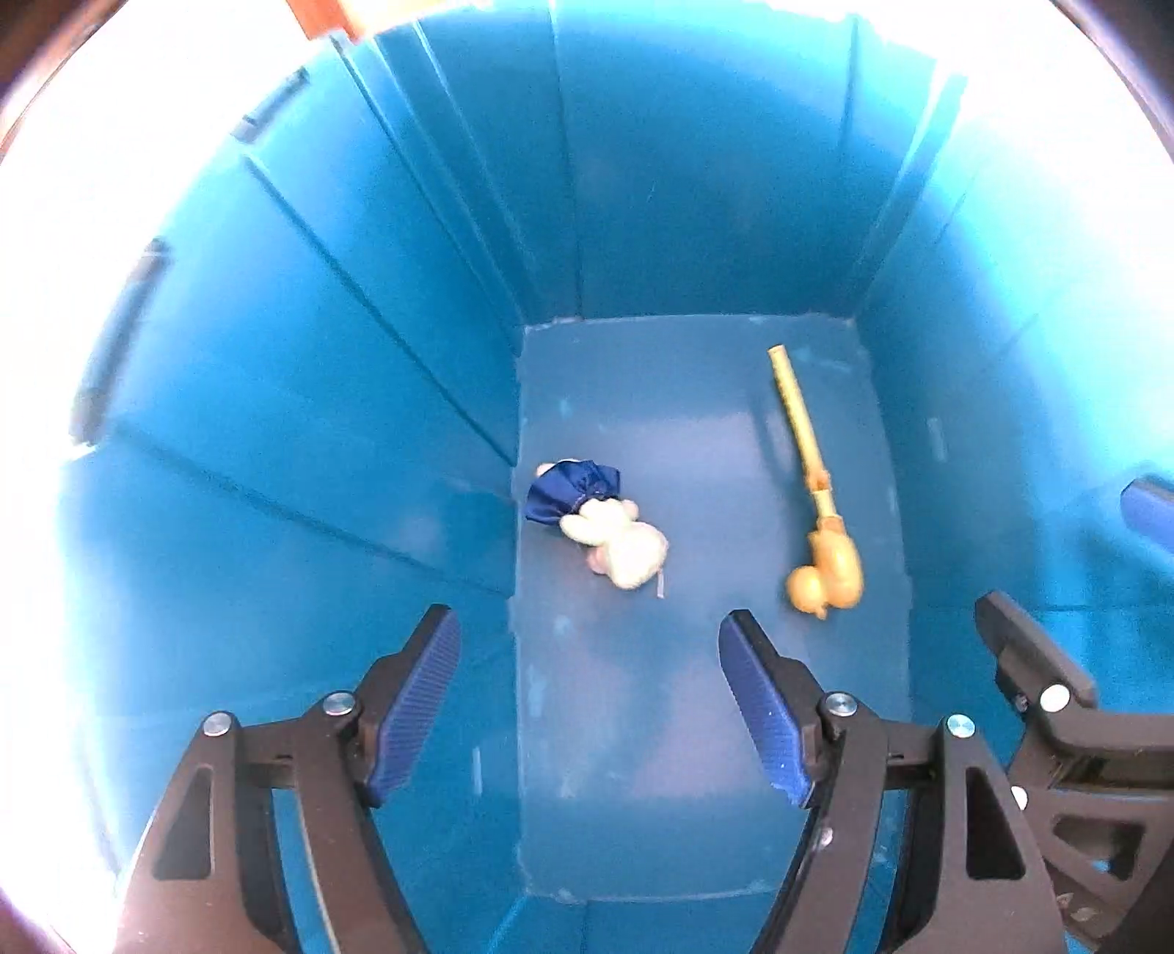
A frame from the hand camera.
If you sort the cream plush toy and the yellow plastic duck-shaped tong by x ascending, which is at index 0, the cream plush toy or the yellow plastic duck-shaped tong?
the cream plush toy
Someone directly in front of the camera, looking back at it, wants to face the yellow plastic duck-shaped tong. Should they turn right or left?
left
